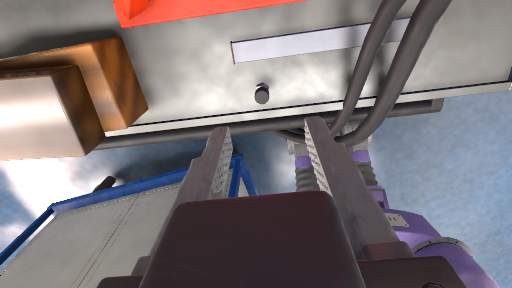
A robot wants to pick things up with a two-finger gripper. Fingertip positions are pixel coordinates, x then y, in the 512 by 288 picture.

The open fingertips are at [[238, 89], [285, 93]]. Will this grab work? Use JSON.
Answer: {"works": true}

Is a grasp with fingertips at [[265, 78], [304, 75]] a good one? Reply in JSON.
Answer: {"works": false, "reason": "finger_hits_object"}

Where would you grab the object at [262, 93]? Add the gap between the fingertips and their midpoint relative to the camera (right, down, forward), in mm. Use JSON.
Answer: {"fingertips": [[247, 89], [277, 90]], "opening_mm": 40, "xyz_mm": [8, -72, 355]}

